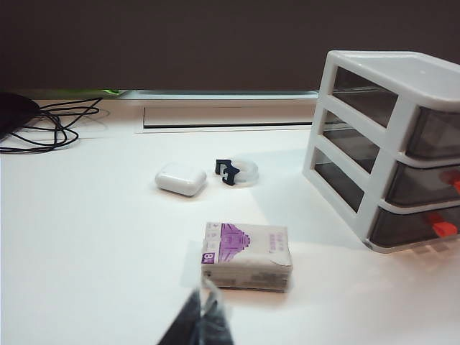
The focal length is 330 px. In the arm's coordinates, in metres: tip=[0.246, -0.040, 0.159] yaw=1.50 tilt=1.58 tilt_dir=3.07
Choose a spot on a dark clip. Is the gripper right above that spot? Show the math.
Dark clip: at (236, 172)
Going straight down, the gripper lands: below the picture
Error right in the picture ≈ 0.013 m
Error up in the picture ≈ 0.293 m
Picture right, in the arm's axes = (cos(yaw), sin(yaw)) = (cos(1.50), sin(1.50)) = (0.071, 0.997)
Picture up, in the arm's axes = (-sin(yaw), cos(yaw)) = (-0.997, 0.071)
Move = error right · picture right + error up · picture up = 0.013 · (0.071, 0.997) + 0.293 · (-0.997, 0.071) = (-0.291, 0.034) m
New position = tip + move = (0.246, -0.040) + (-0.291, 0.034) = (-0.045, -0.006) m
Distance to move = √((-0.291)² + 0.034²) = 0.293 m
Lined up (within 0.02 m)? 0.293 ≥ 0.02, so no
